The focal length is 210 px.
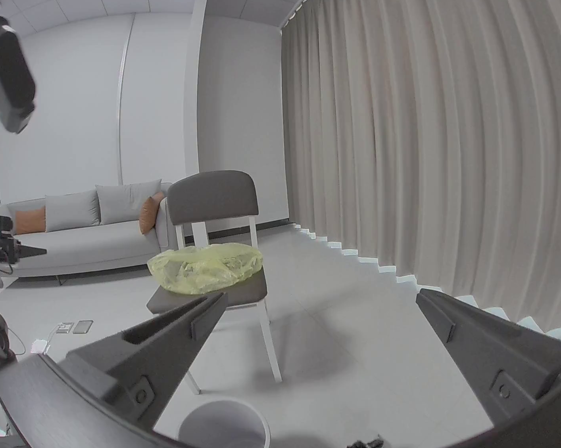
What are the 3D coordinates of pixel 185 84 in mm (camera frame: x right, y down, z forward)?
(-871, -1157, 1484)

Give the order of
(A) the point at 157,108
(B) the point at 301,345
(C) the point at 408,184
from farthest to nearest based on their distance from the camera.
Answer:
(A) the point at 157,108 > (C) the point at 408,184 > (B) the point at 301,345

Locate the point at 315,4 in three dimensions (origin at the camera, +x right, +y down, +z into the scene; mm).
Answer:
(263, -2379, 1460)

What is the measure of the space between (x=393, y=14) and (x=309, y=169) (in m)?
1.628

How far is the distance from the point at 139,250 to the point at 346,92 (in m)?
2.173

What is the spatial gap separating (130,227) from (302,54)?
2.509 m

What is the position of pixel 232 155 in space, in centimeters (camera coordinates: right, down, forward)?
(-61.9, -82.9, 247.7)

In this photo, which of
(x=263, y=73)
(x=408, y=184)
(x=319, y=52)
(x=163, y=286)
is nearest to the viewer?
(x=163, y=286)

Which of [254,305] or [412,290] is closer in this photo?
[254,305]

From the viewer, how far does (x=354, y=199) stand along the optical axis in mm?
1640

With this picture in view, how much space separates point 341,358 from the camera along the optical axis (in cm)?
78.4

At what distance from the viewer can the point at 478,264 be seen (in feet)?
2.480

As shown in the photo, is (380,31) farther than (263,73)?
No

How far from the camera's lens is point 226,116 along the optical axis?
2.339 m

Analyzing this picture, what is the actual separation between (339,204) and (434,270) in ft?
3.335

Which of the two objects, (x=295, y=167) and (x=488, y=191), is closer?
(x=488, y=191)

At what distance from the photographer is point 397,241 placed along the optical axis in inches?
47.72

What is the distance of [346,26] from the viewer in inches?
44.73

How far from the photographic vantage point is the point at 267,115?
8.208ft

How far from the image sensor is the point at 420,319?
2.831ft

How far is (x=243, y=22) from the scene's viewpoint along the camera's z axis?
2.069 meters

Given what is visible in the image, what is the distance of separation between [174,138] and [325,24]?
2038 mm

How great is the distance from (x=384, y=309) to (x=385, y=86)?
1.414 metres
